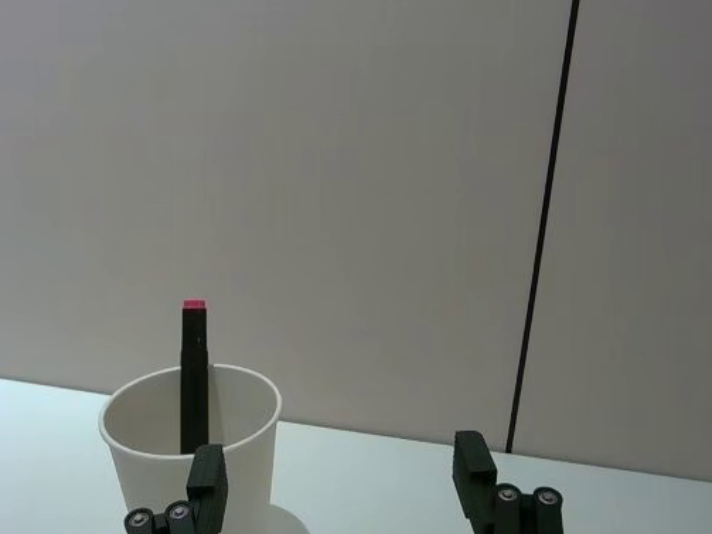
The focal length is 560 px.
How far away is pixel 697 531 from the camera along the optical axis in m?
0.361

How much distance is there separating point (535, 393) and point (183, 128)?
0.323 metres

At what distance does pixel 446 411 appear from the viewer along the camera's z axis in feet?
1.406

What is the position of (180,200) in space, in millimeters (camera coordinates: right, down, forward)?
(-135, -51, 424)

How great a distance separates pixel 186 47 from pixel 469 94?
0.198 metres

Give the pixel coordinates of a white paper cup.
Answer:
(247, 436)

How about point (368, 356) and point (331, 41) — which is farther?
point (368, 356)

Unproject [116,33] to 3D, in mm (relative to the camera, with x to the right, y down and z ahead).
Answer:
(-172, -167, 397)

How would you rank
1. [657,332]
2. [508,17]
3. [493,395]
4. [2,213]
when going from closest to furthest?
[508,17]
[657,332]
[493,395]
[2,213]

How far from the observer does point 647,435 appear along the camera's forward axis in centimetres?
40.3

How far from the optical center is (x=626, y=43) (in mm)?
341

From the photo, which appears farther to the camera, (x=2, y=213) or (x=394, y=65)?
(x=2, y=213)

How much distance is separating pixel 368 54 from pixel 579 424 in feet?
0.986

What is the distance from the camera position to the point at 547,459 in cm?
42.4

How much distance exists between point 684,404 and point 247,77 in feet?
1.244

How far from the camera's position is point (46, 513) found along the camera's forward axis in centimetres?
34.8

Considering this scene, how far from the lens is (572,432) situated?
0.414 metres

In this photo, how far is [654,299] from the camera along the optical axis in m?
0.377
